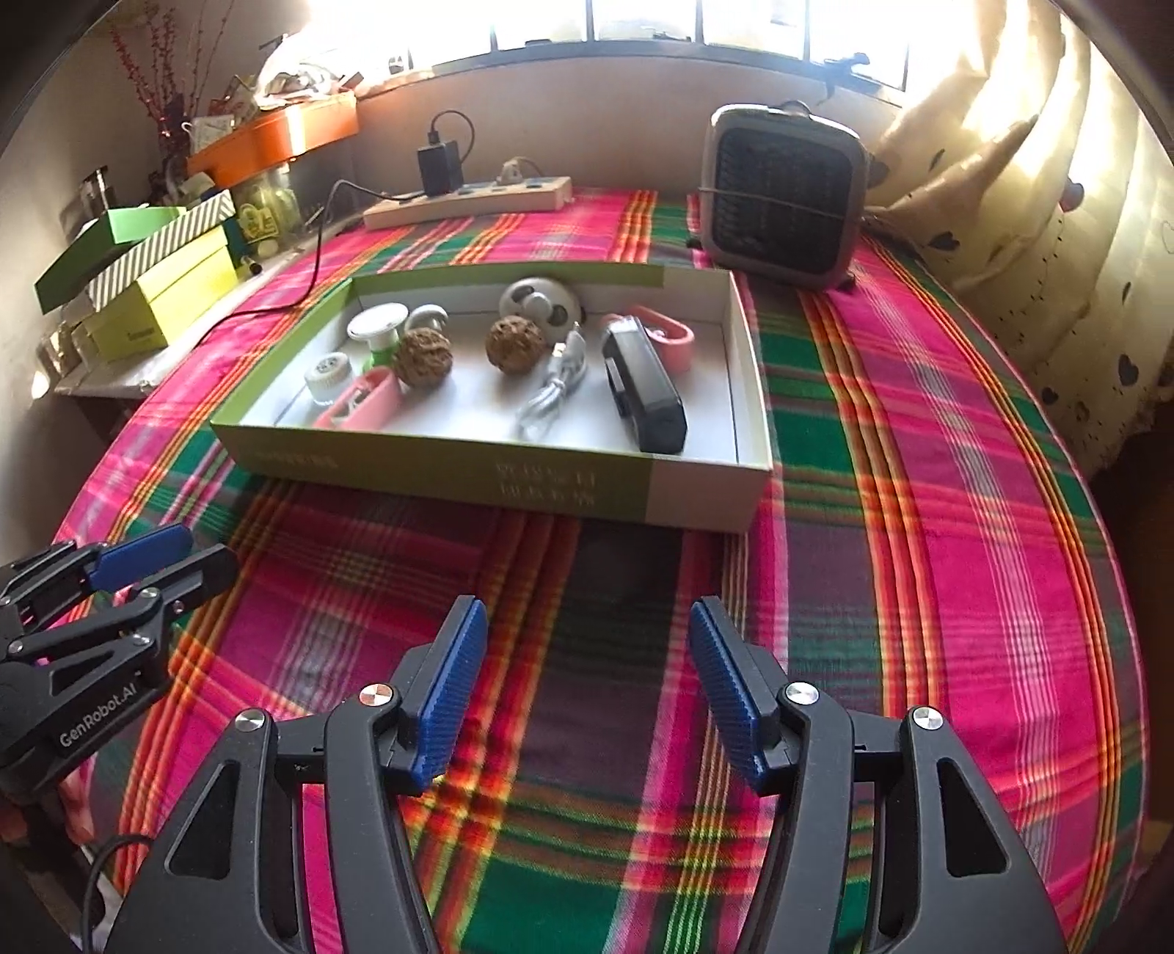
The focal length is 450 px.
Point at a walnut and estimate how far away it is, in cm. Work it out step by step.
Position in the image: (515, 346)
Opposite edges: (494, 365), (535, 324)
Size in the image = sqrt((535 - 494)^2 + (365 - 324)^2) = 58 px
Actual size ≈ 2.8 cm
Distance = focal length * actual size / size in the image = 450 * 2.8 / 58 = 21.7 cm
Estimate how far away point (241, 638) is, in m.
0.13
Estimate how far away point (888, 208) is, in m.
0.36
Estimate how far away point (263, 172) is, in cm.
37.6
